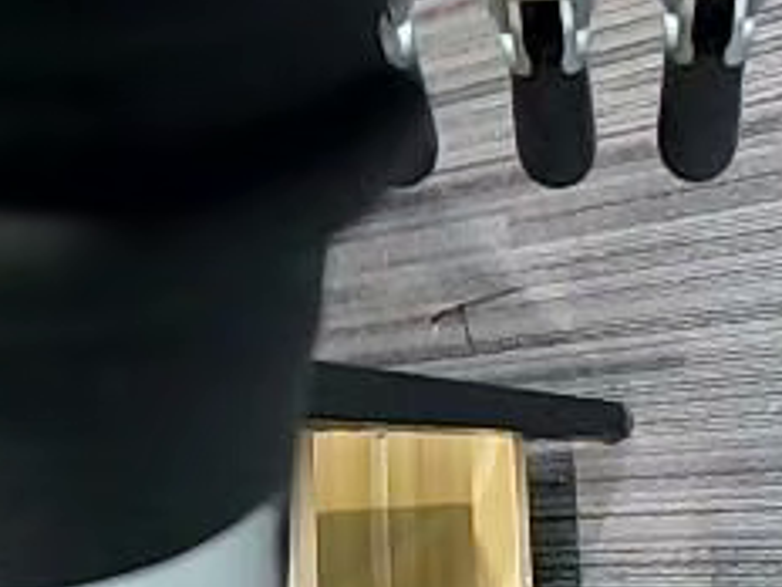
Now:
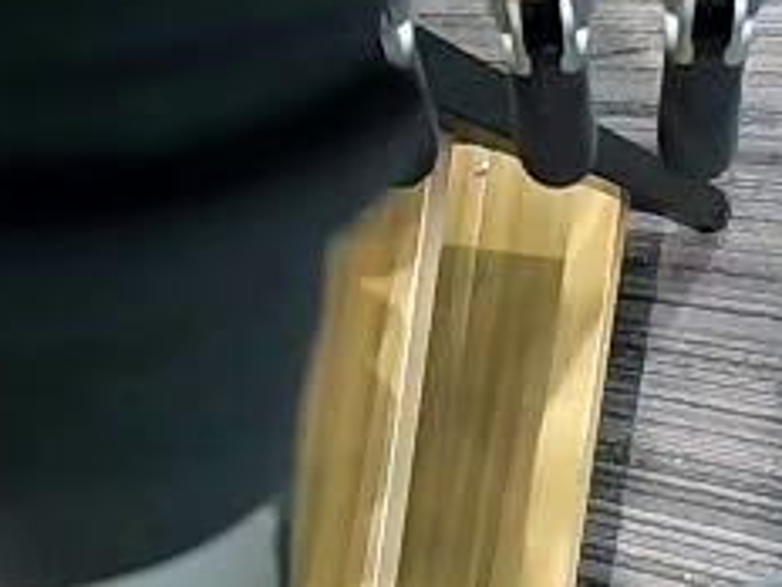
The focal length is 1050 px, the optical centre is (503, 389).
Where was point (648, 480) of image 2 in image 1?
out of view
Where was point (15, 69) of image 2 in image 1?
on the gripper
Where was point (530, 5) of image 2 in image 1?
on the gripper
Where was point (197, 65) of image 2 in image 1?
on the gripper
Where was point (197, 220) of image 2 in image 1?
on the gripper
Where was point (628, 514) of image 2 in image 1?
out of view
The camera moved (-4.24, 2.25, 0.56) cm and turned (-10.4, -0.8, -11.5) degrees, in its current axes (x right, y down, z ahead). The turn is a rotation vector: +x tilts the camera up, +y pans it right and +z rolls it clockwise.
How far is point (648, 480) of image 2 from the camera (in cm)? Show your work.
In image 1: out of view, so can't triangulate
Depth by eye: about 63.7 cm
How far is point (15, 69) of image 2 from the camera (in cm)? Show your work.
In image 1: it moves with the camera, so can't triangulate
Depth by eye: about 4.2 cm
